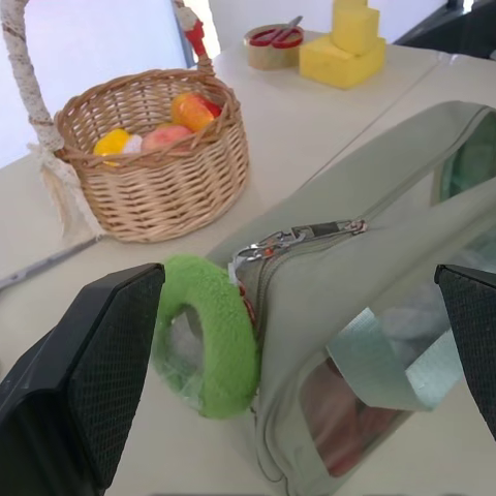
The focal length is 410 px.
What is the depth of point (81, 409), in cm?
6.1
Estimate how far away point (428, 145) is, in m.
0.232
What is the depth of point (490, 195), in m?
0.192
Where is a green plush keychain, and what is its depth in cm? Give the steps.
Pixel: (210, 334)
Endpoints: (199, 413), (217, 265)
Size in the image = √((217 − 199)² + (413 − 265)²) = 149 px
True size ≈ 5.7 cm
Distance from the camera = focal length × true size / size in the image = 410 × 5.7 / 149 = 15.7 cm
